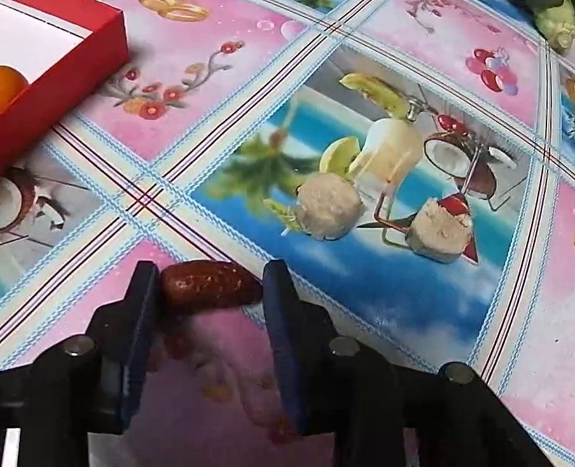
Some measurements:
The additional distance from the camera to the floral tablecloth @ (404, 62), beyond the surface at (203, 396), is 9 cm.
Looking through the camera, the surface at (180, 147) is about 15 cm away.
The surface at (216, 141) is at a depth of 16 cm.
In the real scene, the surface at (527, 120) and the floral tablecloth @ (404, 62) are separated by 8 cm, point to point.
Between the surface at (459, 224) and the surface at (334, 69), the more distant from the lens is the surface at (334, 69).
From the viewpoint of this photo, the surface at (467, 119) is 19 cm away.
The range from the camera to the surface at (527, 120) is 20 cm.
